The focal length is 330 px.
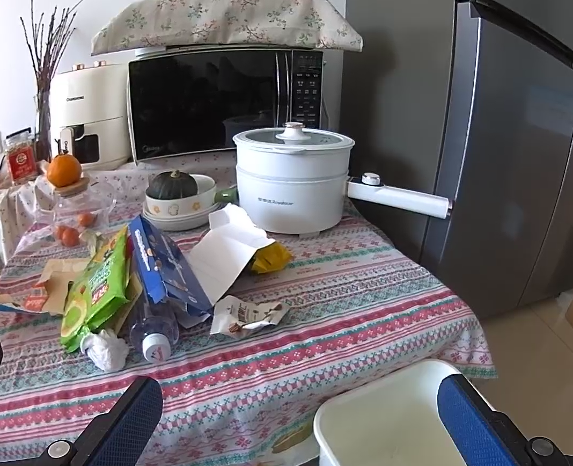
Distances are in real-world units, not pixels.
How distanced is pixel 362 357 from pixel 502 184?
0.514 m

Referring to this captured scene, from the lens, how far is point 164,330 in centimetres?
34.0

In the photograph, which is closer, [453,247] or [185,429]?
[185,429]

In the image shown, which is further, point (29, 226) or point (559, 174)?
point (29, 226)

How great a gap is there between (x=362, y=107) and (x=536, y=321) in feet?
2.877

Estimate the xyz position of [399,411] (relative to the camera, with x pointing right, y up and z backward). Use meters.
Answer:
(0.173, -0.266, -0.426)

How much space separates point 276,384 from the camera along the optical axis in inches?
12.57

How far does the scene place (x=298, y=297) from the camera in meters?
0.461

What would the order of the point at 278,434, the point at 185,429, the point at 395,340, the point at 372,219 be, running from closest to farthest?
the point at 185,429 → the point at 278,434 → the point at 395,340 → the point at 372,219

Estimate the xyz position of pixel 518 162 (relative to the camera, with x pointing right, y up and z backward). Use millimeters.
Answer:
(497, 174, -581)

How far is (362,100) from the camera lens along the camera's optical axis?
90.1 centimetres

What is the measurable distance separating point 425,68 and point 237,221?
0.508m

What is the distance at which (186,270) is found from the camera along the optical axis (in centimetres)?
44.3

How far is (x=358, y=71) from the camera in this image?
0.894 metres

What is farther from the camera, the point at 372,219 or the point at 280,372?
the point at 372,219

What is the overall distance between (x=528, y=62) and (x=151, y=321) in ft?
2.619

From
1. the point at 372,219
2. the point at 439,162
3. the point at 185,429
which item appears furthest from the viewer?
the point at 372,219

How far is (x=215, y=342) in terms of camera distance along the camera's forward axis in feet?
1.233

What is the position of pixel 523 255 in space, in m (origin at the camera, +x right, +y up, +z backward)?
(0.634, -0.037, -0.723)

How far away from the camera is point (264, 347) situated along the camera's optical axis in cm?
37.0

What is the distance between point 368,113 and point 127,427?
939mm

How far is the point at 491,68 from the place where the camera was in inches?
18.50

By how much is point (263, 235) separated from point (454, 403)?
0.419 m
